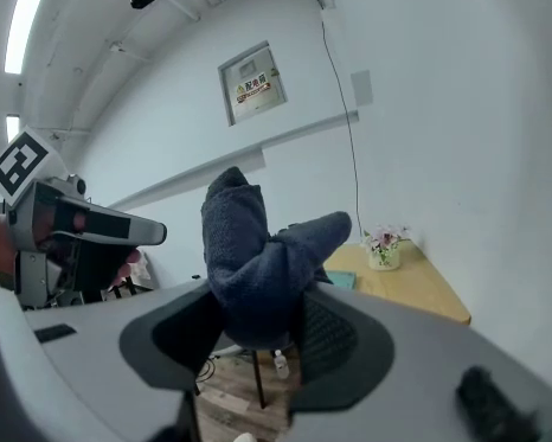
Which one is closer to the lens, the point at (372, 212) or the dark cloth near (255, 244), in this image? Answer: the dark cloth near (255, 244)
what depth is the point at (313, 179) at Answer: approximately 3.7 feet
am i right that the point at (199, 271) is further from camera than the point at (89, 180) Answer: nope
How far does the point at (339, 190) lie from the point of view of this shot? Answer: approximately 3.6 feet
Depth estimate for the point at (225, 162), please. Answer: approximately 4.7 feet
